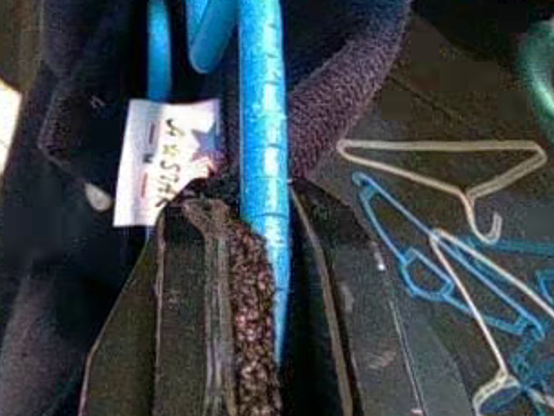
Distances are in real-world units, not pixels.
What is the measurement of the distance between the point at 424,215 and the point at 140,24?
3.117ft

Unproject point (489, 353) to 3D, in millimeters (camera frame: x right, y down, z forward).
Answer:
(262, 178, 997)

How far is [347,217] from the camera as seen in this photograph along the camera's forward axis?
0.094 metres

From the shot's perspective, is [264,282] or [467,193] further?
[467,193]

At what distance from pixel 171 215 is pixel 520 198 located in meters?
1.111

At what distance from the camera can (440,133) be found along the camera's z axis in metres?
1.161

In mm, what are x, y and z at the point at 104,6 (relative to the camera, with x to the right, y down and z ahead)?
(-38, -44, 154)

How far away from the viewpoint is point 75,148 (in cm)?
16.9

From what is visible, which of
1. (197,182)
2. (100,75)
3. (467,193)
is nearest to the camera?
(197,182)

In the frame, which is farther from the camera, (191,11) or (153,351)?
(191,11)

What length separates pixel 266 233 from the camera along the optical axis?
3.36 inches

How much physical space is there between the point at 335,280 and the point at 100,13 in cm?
9.9

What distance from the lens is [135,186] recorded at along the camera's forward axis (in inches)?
4.90

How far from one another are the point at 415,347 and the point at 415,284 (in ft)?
3.135

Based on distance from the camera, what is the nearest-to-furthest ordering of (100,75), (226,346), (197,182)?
(226,346)
(197,182)
(100,75)

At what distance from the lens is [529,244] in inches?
43.22

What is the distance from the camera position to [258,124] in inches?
3.55

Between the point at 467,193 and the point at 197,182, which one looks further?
the point at 467,193

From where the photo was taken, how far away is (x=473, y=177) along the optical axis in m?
1.133

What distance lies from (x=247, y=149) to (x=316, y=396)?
3.0 centimetres

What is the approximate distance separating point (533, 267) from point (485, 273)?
0.239ft

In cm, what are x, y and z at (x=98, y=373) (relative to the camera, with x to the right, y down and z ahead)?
(-1.8, 1.6, 7.4)

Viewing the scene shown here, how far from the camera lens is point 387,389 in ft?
0.237
